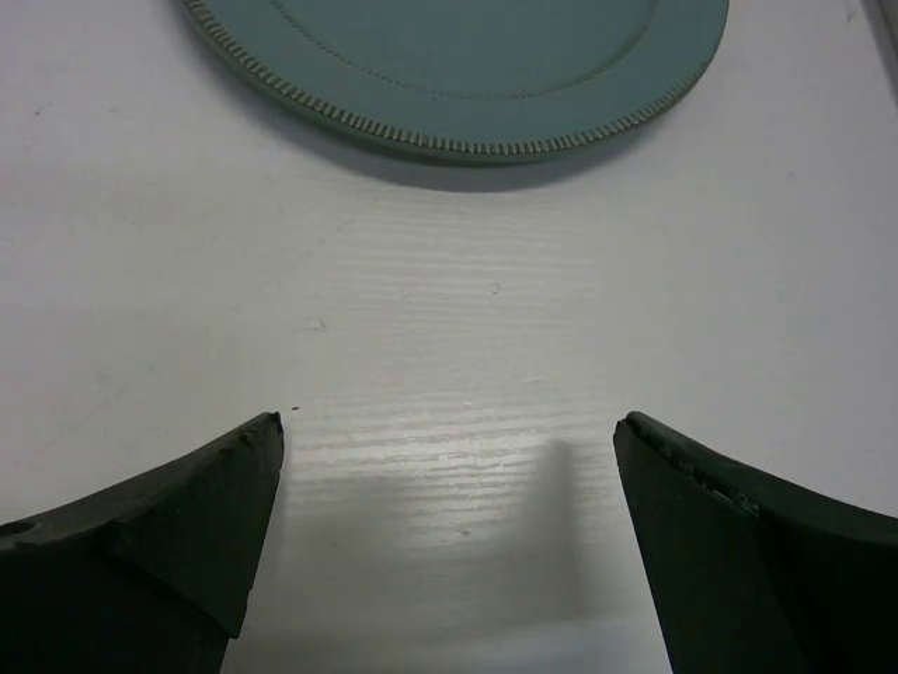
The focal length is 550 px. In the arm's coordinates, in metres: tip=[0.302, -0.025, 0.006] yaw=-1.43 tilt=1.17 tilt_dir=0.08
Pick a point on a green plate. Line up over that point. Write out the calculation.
Green plate: pixel (456, 80)
Going straight down, the gripper lands at: (440, 438)
Gap right in the picture ≈ 0.005 m
Gap up in the picture ≈ 0.130 m
Picture right, in the arm's axes = (cos(yaw), sin(yaw)) = (cos(-1.43), sin(-1.43)) = (0.140, -0.990)
Picture up, in the arm's axes = (-sin(yaw), cos(yaw)) = (0.990, 0.140)
Move = gap right × picture right + gap up × picture up = 0.005 × (0.140, -0.990) + 0.130 × (0.990, 0.140) = (0.129, 0.013) m
New position = tip + move = (0.302, -0.025) + (0.129, 0.013) = (0.431, -0.012) m
Length of the move = √(0.129² + 0.013²) = 0.130 m
Lined up before the move (within 0.02 m)? 0.130 ≥ 0.02, so no
